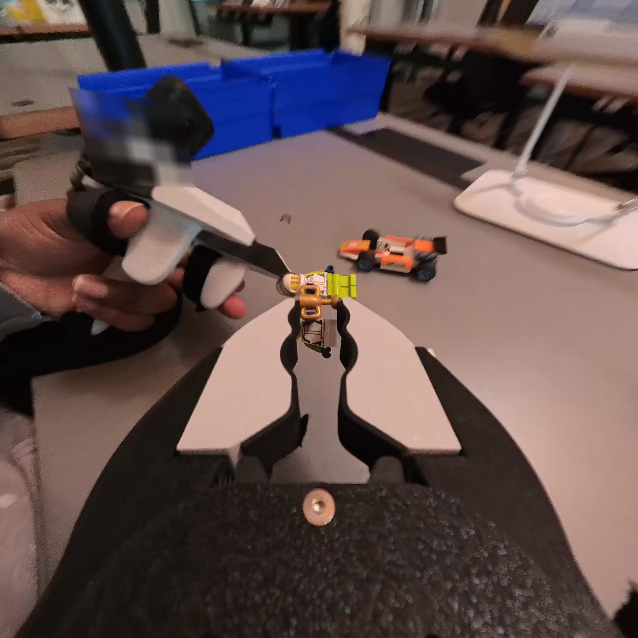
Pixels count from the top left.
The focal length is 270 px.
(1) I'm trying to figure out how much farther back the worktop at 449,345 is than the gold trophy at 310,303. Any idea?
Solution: 104 mm
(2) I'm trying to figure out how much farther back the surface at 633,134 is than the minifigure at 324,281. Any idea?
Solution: 1017 mm
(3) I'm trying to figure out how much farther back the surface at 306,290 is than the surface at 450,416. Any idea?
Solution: 73 mm
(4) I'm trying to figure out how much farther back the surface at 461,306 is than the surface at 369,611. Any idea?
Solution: 229 mm
